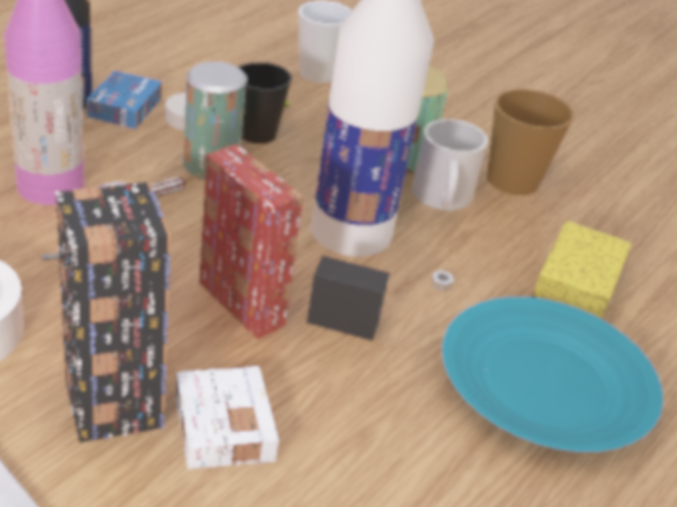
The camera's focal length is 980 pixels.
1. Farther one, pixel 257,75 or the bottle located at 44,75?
pixel 257,75
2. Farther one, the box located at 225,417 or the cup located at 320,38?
cup
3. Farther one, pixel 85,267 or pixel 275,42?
pixel 275,42
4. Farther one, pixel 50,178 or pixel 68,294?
pixel 50,178
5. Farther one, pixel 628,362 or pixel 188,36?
pixel 188,36
